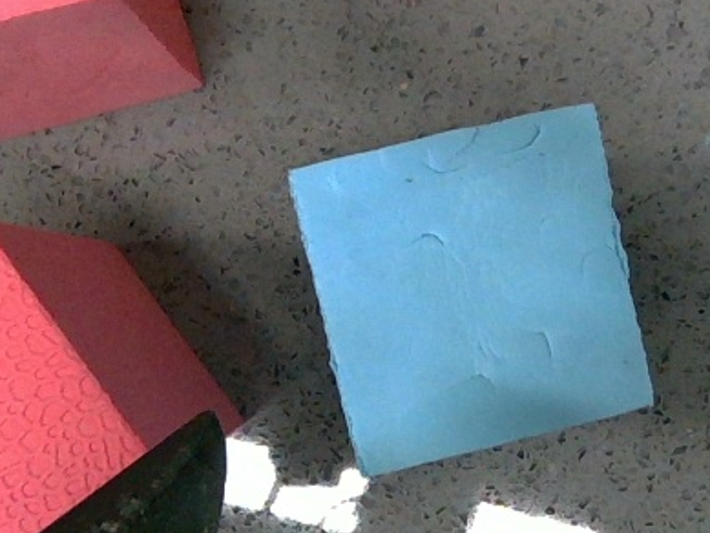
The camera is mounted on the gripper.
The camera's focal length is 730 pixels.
left or right of the gripper, the dented block @ 30,15?

left

i need the depth for the dented block @ 30,15
Answer in inches.

5.2

